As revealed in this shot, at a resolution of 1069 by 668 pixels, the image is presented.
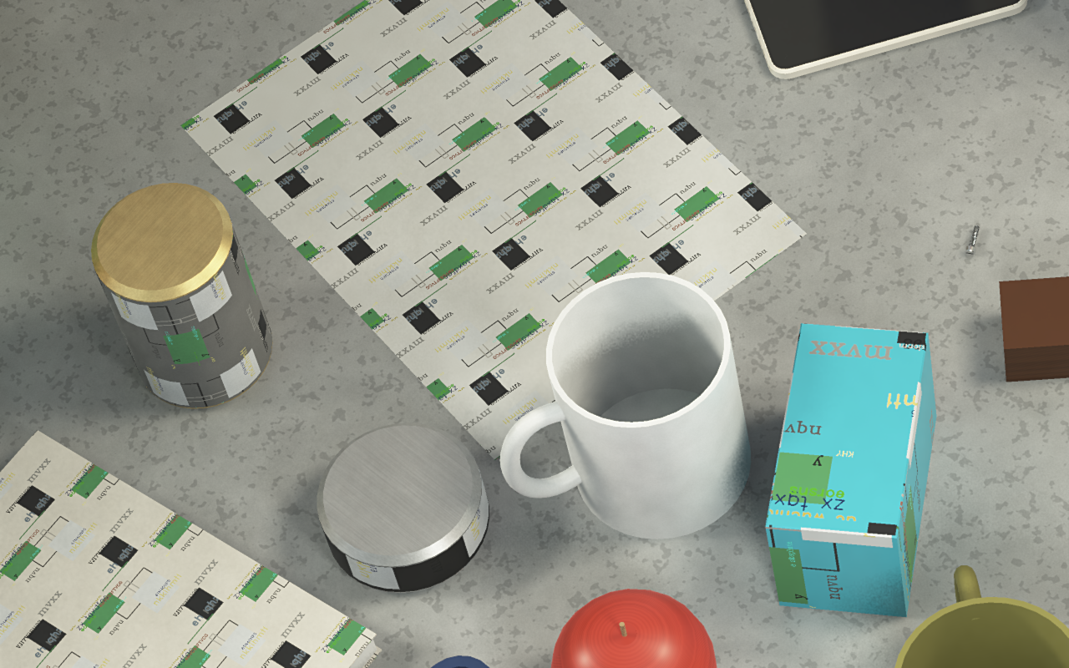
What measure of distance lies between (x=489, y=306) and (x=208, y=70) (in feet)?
0.789

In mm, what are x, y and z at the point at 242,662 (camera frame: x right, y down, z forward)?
(-146, 165, 1849)

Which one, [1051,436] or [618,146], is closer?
[1051,436]

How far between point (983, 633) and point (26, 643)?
1.599 ft

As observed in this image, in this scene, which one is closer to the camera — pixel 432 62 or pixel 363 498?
pixel 363 498

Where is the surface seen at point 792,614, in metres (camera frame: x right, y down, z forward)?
(0.128, 0.140, 1.839)

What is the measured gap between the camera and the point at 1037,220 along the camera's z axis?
1.949m

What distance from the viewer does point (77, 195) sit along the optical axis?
205.1cm

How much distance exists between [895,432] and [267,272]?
15.34 inches

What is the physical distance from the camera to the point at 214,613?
6.128 ft

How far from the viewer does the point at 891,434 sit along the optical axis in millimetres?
1796

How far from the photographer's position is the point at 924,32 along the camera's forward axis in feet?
6.625

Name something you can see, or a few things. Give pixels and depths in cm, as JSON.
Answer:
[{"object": "mug", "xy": [986, 633], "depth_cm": 174.7}]

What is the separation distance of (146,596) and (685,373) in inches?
11.75

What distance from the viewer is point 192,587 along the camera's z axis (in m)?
1.878

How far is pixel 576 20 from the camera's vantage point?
206.8 centimetres

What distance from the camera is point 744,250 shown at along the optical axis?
1.965 meters
